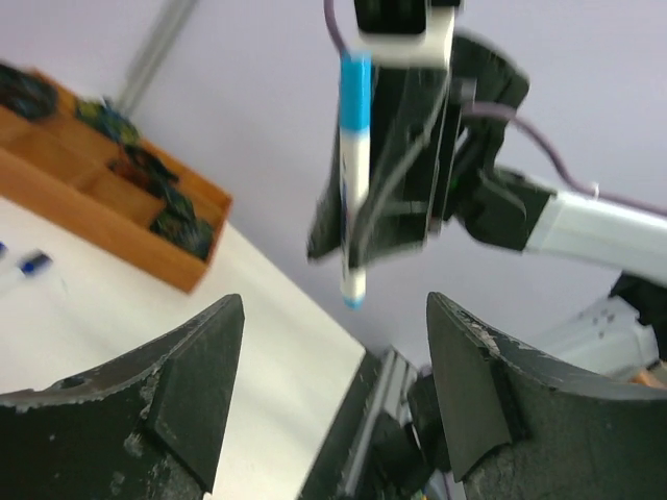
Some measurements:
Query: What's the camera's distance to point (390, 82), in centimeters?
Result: 22.8
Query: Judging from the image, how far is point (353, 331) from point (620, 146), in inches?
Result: 21.9
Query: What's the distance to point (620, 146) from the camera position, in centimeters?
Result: 64.0
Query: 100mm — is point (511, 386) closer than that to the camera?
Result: yes
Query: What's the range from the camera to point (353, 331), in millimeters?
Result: 804
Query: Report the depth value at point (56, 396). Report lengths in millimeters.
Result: 62
